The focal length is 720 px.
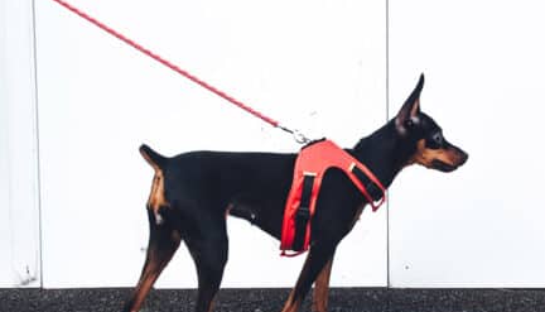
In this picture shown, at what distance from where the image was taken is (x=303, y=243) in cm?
240

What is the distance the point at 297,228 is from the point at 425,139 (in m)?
0.53

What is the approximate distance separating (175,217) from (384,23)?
1268 mm

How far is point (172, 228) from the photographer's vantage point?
2308 mm

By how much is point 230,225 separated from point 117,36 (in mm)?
950

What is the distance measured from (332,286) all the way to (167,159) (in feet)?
3.60

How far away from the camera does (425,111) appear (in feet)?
9.69

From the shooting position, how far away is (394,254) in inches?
119

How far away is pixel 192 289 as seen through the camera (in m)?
3.12

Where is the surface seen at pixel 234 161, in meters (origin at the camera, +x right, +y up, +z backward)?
(-0.12, -0.02, -2.36)

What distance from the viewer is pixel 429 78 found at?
294 centimetres

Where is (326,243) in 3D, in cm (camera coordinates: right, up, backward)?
(17, -28, -234)

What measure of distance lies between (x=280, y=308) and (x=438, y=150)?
3.11ft

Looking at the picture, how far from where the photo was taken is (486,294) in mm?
2988

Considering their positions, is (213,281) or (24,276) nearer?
(213,281)

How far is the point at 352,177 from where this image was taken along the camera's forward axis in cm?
236

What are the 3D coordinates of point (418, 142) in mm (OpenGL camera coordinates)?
(493, 47, -2428)

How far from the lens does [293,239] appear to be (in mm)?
2386

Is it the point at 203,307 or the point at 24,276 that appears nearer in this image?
the point at 203,307

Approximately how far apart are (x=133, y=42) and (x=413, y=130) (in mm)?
1106
